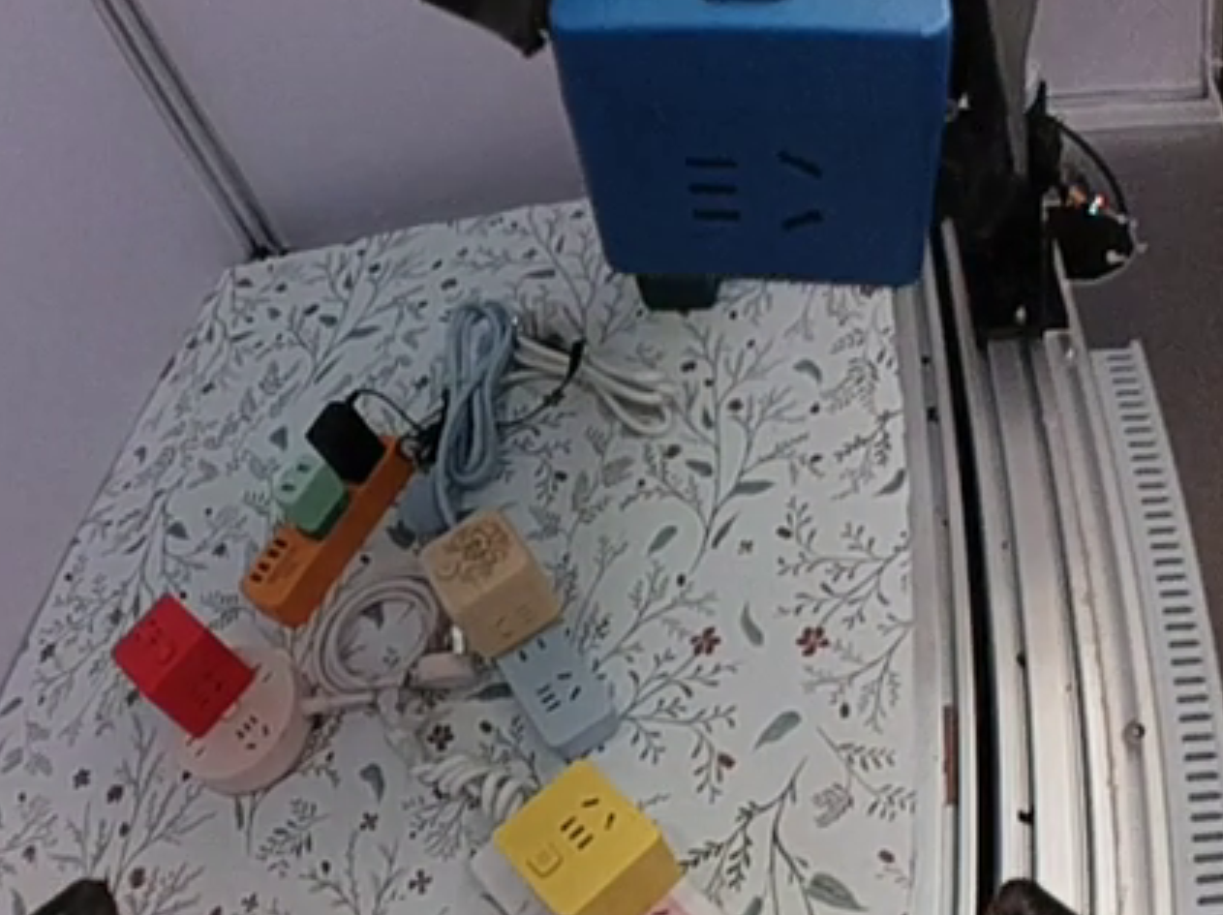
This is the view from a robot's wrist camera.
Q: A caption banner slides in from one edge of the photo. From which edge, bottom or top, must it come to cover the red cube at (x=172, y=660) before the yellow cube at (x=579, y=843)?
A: top
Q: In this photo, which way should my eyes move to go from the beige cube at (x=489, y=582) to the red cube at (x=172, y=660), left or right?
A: left
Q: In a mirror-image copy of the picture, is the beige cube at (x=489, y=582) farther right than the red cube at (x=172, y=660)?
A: no
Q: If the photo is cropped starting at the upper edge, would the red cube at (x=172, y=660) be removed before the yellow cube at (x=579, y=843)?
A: yes
